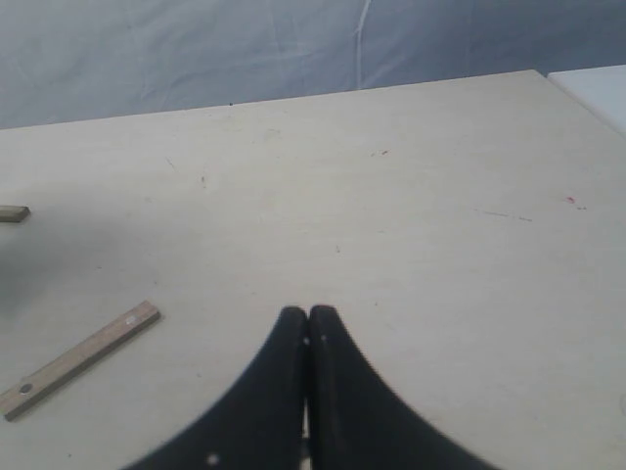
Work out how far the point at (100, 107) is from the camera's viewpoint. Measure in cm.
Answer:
77.1 cm.
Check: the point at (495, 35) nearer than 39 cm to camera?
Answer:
No.
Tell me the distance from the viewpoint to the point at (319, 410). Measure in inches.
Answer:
3.1 in.
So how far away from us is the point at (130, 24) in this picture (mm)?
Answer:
712 mm.
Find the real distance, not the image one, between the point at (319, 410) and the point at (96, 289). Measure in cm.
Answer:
35.7 cm.
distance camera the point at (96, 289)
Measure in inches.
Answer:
15.4 in.
